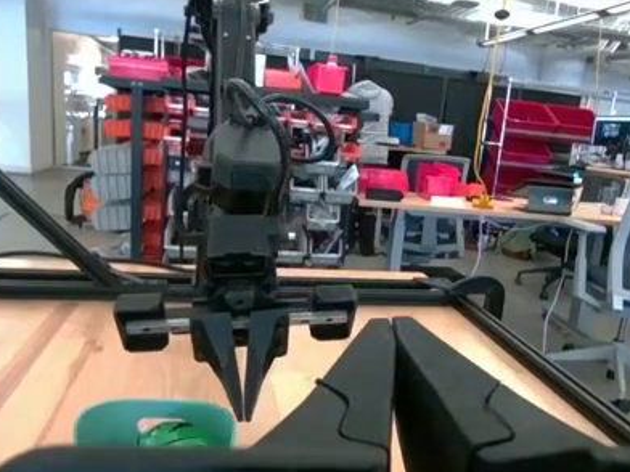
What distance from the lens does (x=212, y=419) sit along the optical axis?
0.355 metres

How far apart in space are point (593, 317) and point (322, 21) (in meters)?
3.461

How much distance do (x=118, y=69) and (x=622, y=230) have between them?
92.09 inches

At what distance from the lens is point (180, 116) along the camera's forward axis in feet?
8.423

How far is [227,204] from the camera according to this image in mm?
413

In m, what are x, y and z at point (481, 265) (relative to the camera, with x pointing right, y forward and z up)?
(1.311, 4.039, -0.234)

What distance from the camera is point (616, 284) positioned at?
2.066 metres

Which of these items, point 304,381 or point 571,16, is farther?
point 571,16

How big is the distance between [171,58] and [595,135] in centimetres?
354.3

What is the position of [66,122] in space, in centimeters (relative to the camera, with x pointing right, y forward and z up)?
(-237.1, 510.8, 108.3)

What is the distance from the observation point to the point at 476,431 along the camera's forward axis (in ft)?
0.193

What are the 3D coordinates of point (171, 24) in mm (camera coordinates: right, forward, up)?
(-1324, 4918, 1953)

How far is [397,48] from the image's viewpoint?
494.0cm

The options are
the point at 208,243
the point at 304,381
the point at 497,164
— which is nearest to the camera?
the point at 208,243

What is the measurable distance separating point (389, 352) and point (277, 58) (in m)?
2.545

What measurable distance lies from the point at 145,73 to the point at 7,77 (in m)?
3.052

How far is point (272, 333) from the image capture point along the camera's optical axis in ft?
1.275

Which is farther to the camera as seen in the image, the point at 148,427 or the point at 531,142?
the point at 531,142

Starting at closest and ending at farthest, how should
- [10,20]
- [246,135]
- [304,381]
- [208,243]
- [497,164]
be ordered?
1. [208,243]
2. [246,135]
3. [304,381]
4. [497,164]
5. [10,20]

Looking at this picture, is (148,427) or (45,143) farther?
(45,143)

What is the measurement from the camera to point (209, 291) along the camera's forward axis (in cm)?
40.3

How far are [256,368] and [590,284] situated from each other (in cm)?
229.1

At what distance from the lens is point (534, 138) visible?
4.075m
